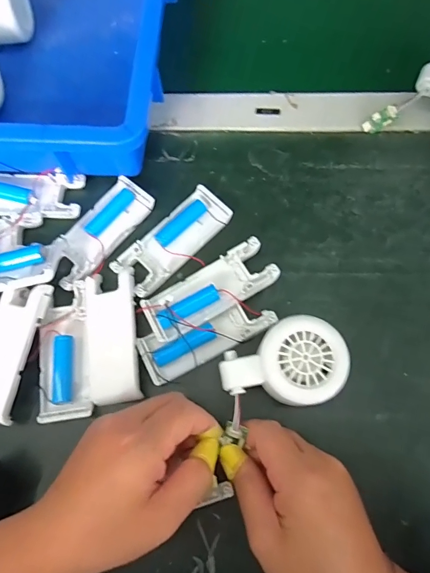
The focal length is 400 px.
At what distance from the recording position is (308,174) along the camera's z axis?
35.8 cm

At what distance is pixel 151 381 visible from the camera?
0.970 ft

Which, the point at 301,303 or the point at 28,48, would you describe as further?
the point at 28,48

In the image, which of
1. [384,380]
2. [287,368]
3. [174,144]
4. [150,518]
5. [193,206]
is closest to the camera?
[150,518]

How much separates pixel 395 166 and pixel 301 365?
0.21 metres

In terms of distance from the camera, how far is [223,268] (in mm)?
322

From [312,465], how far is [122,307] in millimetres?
174

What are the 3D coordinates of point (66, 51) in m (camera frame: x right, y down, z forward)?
(-0.146, -0.232, 0.391)

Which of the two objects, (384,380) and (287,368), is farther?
(384,380)

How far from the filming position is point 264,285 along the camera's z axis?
30.5 cm

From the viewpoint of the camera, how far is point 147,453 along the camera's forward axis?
0.22 metres

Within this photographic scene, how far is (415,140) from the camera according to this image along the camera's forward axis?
0.36 metres

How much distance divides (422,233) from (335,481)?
219 mm

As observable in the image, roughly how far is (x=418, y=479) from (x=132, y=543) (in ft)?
0.66

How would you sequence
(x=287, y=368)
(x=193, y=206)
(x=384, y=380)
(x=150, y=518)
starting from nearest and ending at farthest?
(x=150, y=518), (x=287, y=368), (x=384, y=380), (x=193, y=206)

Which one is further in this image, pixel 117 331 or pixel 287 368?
pixel 117 331

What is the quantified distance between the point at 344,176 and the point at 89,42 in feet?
0.92

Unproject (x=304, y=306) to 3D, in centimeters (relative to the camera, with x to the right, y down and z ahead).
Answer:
(7.3, 1.6, 32.0)

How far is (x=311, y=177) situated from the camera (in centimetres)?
35.7

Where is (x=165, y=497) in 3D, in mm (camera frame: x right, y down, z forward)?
(-28, 121, 226)

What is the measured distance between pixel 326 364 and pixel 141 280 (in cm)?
15.8

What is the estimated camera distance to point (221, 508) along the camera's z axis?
0.28 meters
